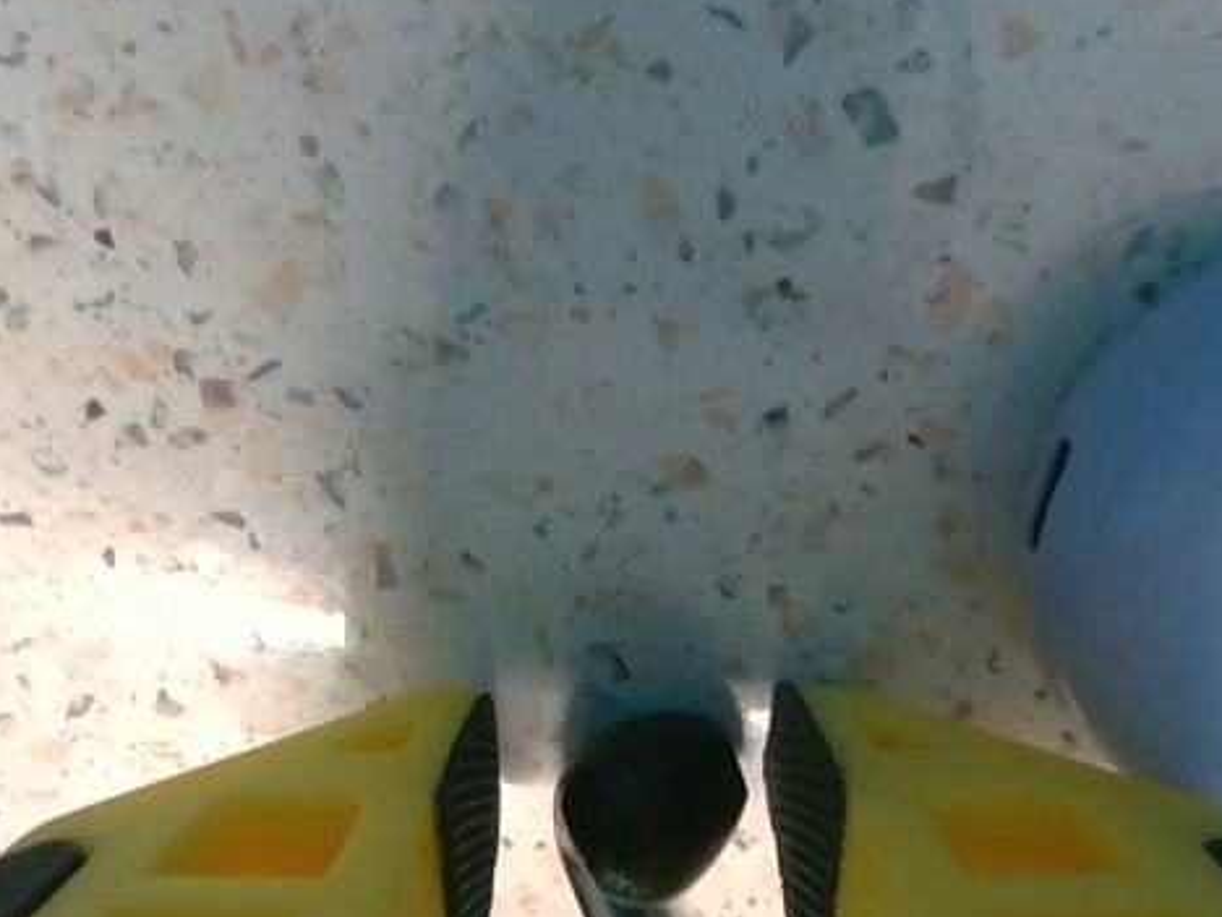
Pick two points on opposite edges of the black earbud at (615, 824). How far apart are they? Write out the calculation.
True span ≈ 1.5 cm
Endpoints: (553, 796), (708, 867)
Apparent span = √((708 − 553)² + (867 − 796)²) = 170 px
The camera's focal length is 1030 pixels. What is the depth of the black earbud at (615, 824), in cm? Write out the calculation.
Distance from the camera = focal length × true span ÷ apparent span = 1030 × 1.5 ÷ 170 = 9.1 cm
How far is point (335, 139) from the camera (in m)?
0.081
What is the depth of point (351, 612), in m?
0.093
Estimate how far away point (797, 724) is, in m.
0.083
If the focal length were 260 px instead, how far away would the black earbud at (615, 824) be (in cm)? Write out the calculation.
Distance from the camera = focal length × true span ÷ apparent span = 260 × 1.5 ÷ 170 = 2.3 cm
